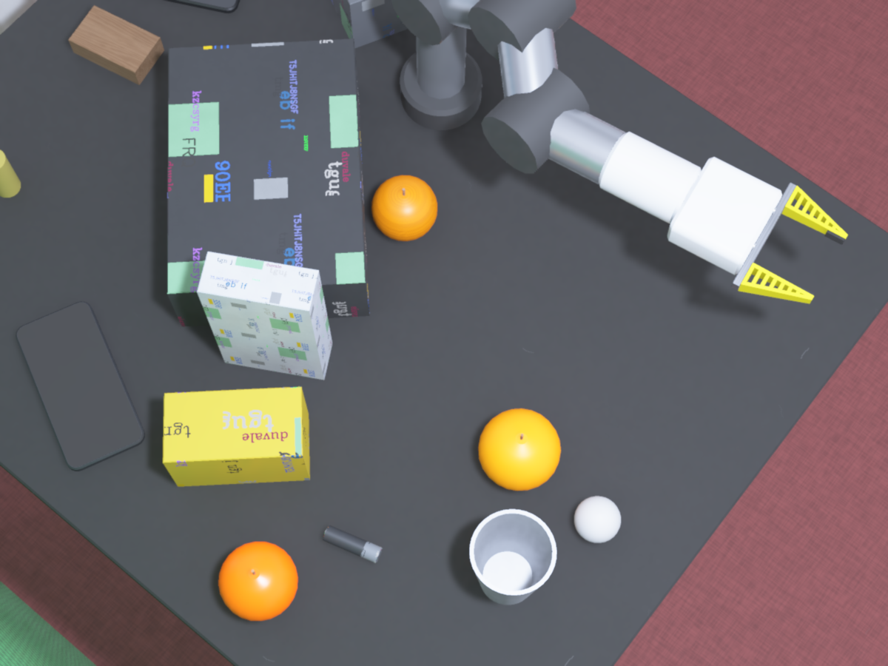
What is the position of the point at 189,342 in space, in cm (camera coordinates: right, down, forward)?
(-23.2, 0.8, 131.5)

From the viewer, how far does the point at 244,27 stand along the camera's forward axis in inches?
56.55

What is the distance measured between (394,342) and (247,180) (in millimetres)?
196

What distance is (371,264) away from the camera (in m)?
1.344

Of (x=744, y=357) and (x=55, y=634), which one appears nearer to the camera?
(x=744, y=357)

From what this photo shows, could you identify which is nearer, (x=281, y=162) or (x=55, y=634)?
(x=281, y=162)

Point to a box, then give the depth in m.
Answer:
(236, 436), 1.203 m

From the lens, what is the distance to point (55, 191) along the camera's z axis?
137.0 centimetres

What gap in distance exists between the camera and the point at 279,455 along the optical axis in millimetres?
1197

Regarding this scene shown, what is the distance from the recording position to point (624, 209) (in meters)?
1.366

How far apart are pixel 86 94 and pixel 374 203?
0.319 m

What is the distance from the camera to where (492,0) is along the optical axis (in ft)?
3.748

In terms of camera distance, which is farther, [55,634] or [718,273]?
[55,634]

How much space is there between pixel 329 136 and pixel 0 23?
0.510 meters

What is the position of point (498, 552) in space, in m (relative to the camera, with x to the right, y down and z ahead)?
(0.047, 0.188, 1.240)

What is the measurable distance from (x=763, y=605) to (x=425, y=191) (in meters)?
0.995

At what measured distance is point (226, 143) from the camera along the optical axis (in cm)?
129.9

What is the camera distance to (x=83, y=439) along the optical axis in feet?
4.175
